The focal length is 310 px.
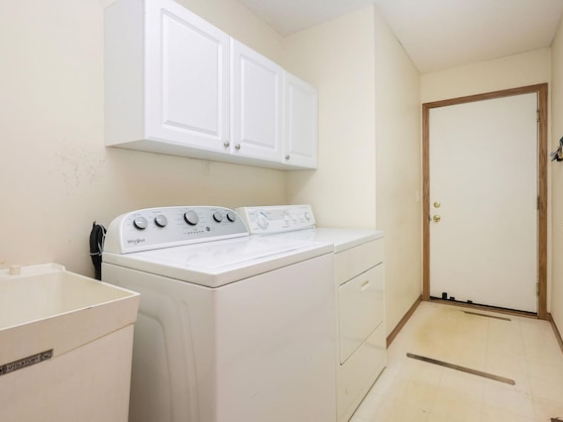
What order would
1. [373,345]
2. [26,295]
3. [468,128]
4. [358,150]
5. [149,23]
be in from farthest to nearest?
[468,128]
[358,150]
[373,345]
[149,23]
[26,295]

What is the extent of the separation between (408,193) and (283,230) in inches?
59.6

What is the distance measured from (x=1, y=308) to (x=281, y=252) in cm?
87

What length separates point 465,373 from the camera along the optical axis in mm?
1816

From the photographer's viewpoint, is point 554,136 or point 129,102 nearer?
point 129,102

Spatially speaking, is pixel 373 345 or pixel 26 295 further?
pixel 373 345

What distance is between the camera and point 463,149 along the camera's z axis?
297 cm

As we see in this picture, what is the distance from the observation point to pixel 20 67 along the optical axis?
1129mm

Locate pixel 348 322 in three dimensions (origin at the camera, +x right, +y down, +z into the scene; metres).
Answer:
(0.32, 0.54, 1.45)

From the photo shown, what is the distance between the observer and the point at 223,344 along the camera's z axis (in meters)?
0.81

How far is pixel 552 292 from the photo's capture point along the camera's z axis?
251cm

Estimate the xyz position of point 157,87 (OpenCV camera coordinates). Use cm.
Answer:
(-49, -49, 123)

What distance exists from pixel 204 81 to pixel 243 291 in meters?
1.01

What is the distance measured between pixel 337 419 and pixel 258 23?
7.94 ft

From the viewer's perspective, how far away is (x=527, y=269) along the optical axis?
2.70 m

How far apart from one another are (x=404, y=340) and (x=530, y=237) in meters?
1.58

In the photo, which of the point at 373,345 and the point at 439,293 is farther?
the point at 439,293

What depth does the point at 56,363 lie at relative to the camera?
0.68 meters

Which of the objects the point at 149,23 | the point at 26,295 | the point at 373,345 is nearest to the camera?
the point at 26,295

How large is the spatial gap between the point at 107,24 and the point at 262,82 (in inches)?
29.2

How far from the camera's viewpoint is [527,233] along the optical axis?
8.83 ft

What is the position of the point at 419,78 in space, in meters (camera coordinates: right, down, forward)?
(1.46, -1.39, 3.15)

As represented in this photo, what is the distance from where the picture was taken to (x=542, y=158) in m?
2.60
